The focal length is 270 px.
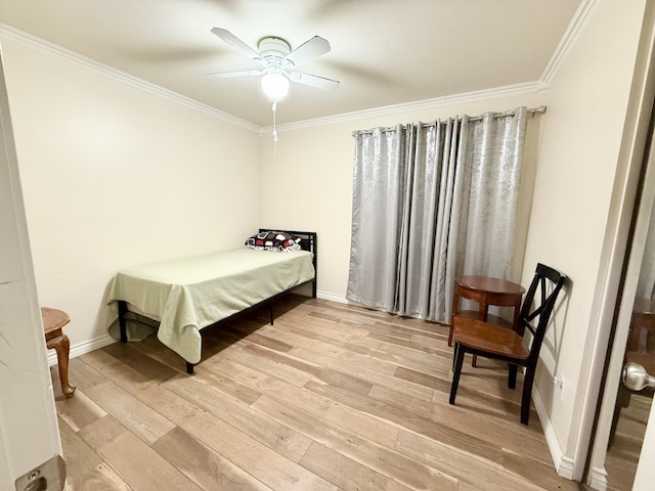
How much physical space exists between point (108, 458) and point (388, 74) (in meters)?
3.07

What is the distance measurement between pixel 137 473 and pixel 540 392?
2.29 m

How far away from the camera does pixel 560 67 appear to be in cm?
189

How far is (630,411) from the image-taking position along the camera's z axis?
1.01m

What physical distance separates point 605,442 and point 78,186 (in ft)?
11.6

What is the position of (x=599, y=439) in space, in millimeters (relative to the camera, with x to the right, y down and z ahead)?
(1196, 853, 1181)

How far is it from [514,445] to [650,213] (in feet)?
4.23

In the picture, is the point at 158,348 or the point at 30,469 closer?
the point at 30,469

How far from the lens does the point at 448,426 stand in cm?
156

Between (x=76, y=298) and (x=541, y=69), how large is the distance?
4.11m

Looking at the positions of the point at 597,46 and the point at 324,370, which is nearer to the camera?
the point at 597,46

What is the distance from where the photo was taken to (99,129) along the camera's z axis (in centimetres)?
219

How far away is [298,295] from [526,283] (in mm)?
2623

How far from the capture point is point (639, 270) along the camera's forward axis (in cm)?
106

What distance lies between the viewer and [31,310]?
382mm

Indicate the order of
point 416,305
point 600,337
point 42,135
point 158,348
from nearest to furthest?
point 600,337 < point 42,135 < point 158,348 < point 416,305

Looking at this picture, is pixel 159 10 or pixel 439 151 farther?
pixel 439 151

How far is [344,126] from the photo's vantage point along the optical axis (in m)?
3.21

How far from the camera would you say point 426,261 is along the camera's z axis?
2811mm

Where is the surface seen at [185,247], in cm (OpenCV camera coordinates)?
(-155, 2, 293)

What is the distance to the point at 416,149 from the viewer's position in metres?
2.77

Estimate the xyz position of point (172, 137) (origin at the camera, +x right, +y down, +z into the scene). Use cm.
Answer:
(-156, -109, 271)

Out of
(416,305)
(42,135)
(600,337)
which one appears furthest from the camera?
(416,305)
